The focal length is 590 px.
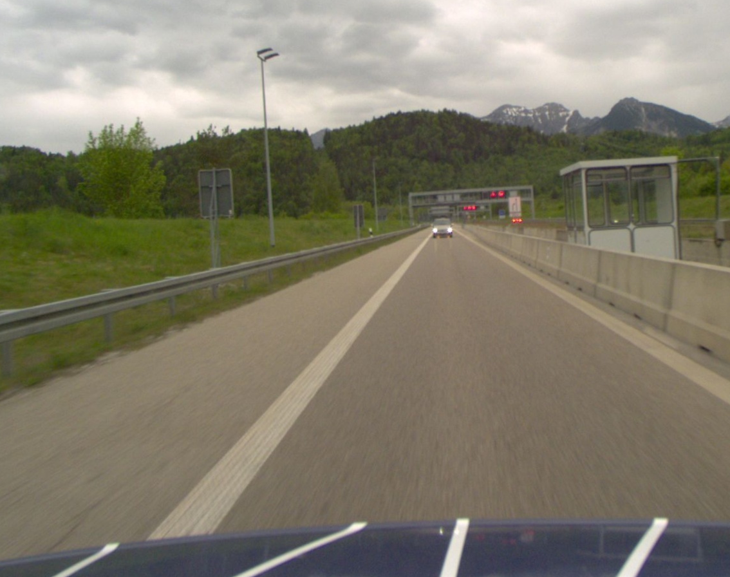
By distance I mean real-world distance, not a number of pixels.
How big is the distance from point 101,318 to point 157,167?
105 feet

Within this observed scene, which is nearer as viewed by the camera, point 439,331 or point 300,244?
point 439,331

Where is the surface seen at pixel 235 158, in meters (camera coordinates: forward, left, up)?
(43.15, 8.77, 9.33)

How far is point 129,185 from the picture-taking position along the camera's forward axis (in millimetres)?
37812

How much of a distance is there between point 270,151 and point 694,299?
2787 centimetres

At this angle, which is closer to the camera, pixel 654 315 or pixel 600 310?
pixel 654 315

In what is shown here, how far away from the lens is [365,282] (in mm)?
16711

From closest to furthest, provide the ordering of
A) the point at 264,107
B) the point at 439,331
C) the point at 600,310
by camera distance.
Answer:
the point at 439,331
the point at 600,310
the point at 264,107

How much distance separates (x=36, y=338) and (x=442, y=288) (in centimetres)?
895

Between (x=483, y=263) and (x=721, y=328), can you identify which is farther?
(x=483, y=263)

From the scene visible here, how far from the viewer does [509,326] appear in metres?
8.83

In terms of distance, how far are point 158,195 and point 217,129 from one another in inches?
381

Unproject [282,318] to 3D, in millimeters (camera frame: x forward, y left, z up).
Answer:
(10981, 1338, -498)

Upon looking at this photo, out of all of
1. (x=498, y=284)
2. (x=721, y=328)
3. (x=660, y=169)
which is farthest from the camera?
(x=498, y=284)

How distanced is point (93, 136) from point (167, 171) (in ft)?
14.0

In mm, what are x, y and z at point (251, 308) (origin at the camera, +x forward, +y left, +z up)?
(12946, 2220, -358)

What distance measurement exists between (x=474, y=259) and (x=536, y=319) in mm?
14095

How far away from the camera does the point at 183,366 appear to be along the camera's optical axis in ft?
25.5

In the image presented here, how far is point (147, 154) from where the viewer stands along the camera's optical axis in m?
36.4

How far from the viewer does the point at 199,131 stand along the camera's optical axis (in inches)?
1777

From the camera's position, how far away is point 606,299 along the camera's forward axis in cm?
955

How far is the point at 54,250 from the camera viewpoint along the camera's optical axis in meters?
18.4

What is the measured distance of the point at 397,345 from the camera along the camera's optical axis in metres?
8.09
